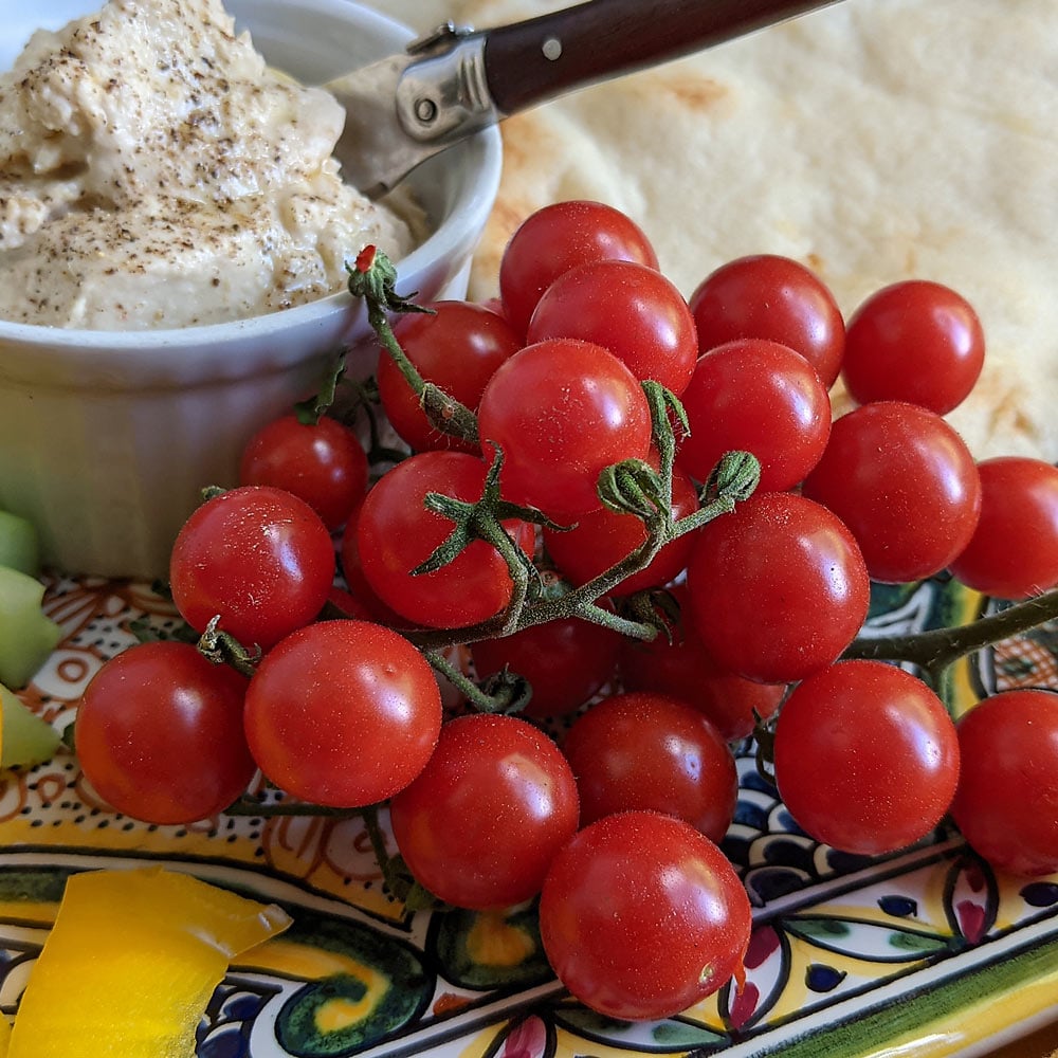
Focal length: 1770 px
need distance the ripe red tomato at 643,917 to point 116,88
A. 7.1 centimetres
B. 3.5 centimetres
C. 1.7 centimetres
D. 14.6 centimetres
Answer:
D. 14.6 centimetres
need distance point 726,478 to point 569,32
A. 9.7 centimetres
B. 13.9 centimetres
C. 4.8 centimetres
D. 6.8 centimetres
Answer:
A. 9.7 centimetres
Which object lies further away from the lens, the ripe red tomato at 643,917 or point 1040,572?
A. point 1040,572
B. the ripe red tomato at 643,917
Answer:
A. point 1040,572
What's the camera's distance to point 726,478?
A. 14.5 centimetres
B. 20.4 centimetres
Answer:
B. 20.4 centimetres
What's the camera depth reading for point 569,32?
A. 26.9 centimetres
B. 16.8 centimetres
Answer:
A. 26.9 centimetres
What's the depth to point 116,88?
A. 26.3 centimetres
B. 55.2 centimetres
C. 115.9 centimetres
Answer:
A. 26.3 centimetres
